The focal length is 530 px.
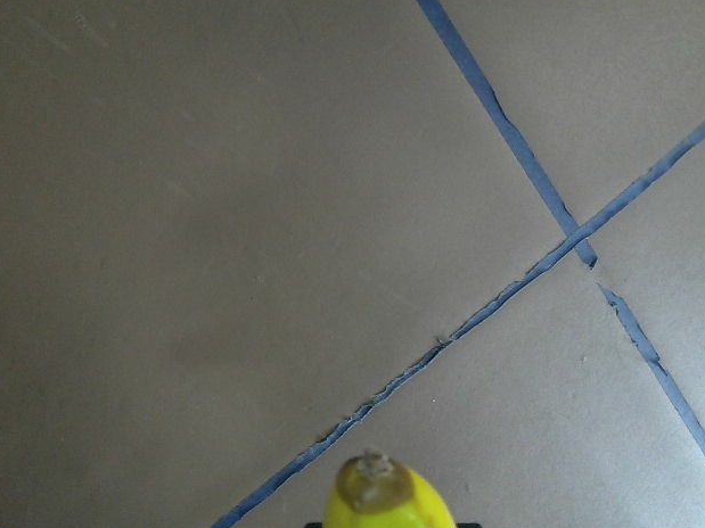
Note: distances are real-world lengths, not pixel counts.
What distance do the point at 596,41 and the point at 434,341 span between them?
8.06 inches

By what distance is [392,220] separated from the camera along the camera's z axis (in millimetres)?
315

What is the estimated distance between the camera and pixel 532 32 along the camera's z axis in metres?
0.301

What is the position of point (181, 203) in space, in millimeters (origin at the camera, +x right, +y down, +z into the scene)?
(-93, -33, 289)

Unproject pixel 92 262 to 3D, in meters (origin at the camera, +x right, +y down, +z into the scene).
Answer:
(-0.141, -0.001, 0.288)

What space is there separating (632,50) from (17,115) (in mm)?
341

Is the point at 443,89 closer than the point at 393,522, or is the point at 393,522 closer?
the point at 393,522

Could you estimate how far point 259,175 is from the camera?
0.962 feet

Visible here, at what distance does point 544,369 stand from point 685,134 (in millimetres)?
178

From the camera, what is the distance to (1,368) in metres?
0.294

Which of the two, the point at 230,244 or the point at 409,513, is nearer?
the point at 409,513

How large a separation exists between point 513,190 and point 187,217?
0.633ft

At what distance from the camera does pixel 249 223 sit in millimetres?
300

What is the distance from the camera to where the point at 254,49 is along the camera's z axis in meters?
0.275

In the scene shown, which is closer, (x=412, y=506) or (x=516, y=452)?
(x=412, y=506)

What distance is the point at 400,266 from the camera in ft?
1.065

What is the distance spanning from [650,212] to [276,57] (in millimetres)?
258

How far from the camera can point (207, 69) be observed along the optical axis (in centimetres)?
27.4

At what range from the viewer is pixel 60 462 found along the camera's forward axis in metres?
0.316

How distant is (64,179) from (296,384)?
6.88 inches

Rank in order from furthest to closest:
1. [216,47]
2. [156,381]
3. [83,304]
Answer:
[156,381] > [83,304] > [216,47]

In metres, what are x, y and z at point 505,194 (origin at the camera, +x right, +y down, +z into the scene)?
(0.094, -0.043, 0.325)

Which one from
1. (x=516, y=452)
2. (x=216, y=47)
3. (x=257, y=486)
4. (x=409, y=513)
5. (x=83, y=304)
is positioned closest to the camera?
(x=409, y=513)
